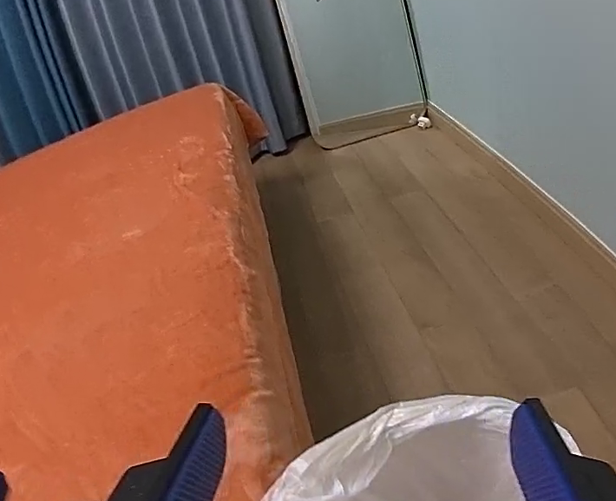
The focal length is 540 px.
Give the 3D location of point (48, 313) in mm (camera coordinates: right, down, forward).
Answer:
(-401, 90, 757)

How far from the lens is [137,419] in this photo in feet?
1.73

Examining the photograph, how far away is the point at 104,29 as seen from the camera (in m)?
1.83

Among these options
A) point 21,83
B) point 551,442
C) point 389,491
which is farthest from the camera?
point 21,83

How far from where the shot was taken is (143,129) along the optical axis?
1.38 metres

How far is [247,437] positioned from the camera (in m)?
0.49

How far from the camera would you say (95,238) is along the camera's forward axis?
912 millimetres

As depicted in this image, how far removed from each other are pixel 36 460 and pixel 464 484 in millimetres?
455

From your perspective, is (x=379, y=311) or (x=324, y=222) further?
(x=324, y=222)

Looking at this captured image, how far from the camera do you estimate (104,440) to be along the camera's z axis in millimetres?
515

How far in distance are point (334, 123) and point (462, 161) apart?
0.62 metres

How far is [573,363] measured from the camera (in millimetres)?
1014

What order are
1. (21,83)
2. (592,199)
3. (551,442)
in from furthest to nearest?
(21,83) → (592,199) → (551,442)

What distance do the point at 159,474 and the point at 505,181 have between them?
5.432 ft

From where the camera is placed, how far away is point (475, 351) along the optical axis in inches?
44.14

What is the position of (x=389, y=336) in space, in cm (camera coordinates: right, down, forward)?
(18.8, 19.8, 122.1)

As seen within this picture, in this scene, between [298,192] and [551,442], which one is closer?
[551,442]

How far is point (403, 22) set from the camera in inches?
80.06

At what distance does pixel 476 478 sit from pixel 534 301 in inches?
33.50

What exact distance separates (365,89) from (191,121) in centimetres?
105.0

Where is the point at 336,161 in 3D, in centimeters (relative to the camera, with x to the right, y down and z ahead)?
(10.5, -33.9, 204.9)

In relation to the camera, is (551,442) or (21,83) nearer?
(551,442)

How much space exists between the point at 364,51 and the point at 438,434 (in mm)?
1926
